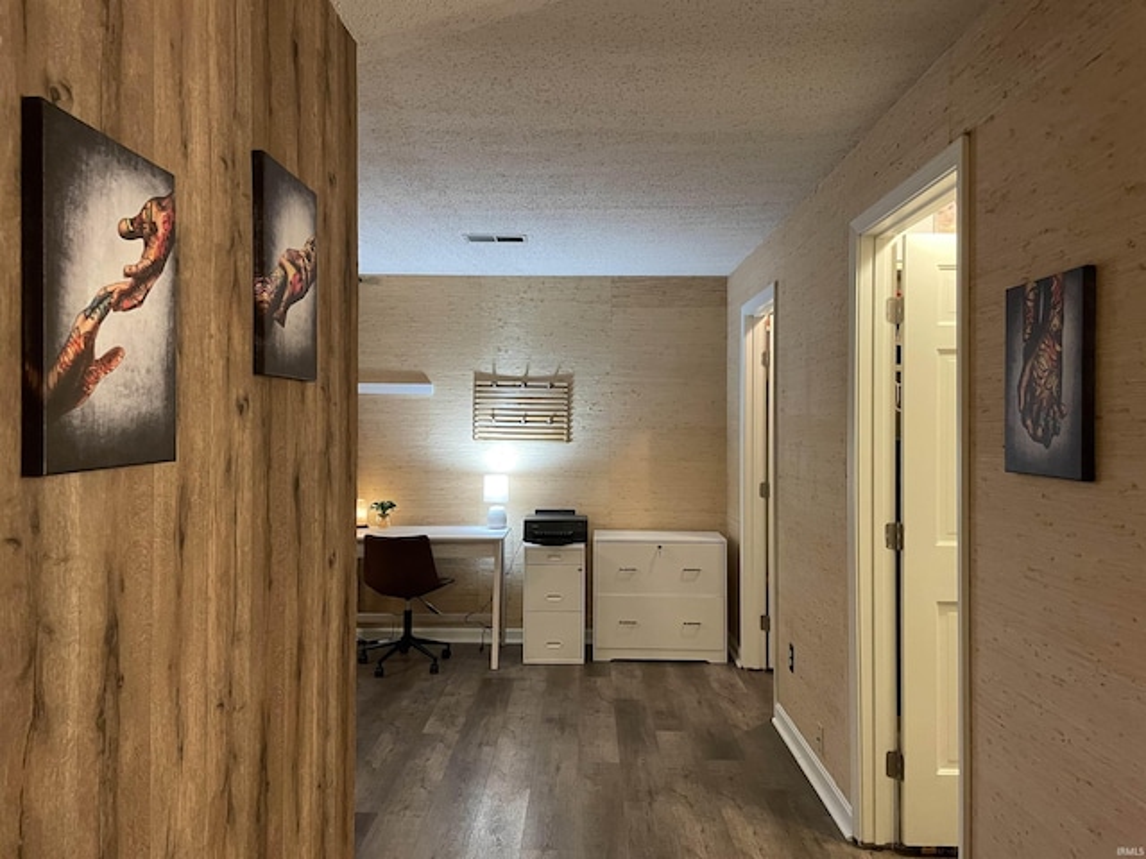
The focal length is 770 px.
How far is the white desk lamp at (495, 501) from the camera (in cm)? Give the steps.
Edges: (495, 473), (495, 529)
Physical size ≈ 37.1 cm
Size in the image = 529 - 473 = 56 px
Distance from the camera = focal length × physical size / size in the image = 770 × 37.1 / 56 = 510.1 cm
